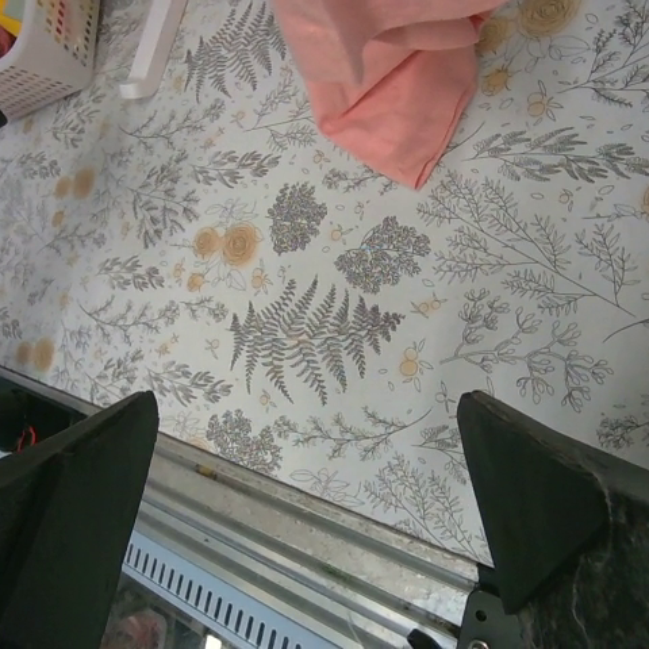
Sideways, where's the pink cloth @ (388, 66) compared to the fingertips? Measure in meters. Tell me briefly.
Answer: About 0.060 metres right, I think.
Could you estimate how far the pink cloth @ (388, 66) is from the camera? Measure in meters. Answer in a sentence.
Answer: The pink cloth @ (388, 66) sits about 0.405 metres away.
